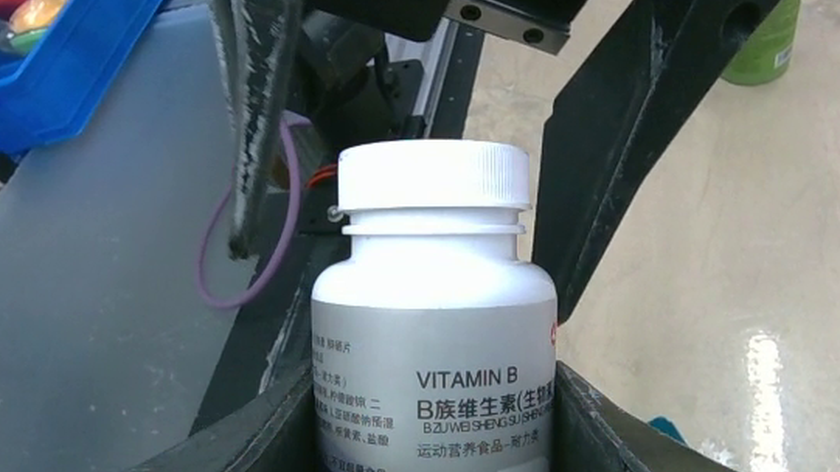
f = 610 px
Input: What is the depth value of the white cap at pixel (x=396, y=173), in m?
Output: About 0.106 m.
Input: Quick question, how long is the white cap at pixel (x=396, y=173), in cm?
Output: Maybe 3.5 cm.
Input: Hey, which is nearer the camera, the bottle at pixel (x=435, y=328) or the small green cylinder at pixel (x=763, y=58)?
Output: the bottle
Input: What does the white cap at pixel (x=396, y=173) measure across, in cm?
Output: About 1.2 cm across.
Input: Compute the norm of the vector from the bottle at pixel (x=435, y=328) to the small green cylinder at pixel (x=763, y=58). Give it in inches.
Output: roughly 16.8 in
